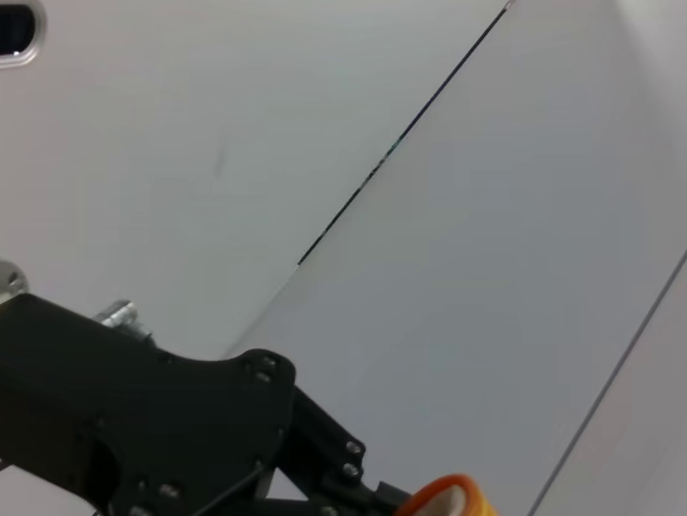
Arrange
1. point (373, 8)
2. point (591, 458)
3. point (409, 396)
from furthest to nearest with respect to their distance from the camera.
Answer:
point (373, 8) → point (409, 396) → point (591, 458)

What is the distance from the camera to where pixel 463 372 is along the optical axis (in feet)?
2.283

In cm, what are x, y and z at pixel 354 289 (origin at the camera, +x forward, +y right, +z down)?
(81.8, 1.2, 3.4)

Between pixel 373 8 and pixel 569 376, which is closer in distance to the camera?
pixel 569 376

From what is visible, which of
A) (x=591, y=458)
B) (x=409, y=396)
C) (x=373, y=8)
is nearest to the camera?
(x=591, y=458)

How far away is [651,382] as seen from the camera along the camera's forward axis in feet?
2.039

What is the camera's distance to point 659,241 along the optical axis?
69.7 cm

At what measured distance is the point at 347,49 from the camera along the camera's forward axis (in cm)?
84.7

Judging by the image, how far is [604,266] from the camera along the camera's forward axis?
703 mm

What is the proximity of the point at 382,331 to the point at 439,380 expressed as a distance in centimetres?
8.9

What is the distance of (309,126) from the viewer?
839mm

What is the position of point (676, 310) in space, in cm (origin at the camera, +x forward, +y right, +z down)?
(65.1, 28.4, 4.5)

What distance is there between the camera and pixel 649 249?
2.284 ft

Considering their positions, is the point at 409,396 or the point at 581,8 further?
the point at 581,8

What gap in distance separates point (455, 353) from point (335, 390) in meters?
0.125

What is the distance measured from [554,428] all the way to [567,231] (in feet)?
0.685

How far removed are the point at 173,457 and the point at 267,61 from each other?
0.666m

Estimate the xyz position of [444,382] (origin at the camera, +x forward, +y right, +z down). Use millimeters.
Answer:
(698, 92, 114)

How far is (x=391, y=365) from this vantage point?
2.418 ft

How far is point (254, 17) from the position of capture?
0.767 metres

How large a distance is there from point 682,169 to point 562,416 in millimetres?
285

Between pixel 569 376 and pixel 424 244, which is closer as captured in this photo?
pixel 569 376

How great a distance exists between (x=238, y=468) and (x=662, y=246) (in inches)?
23.97
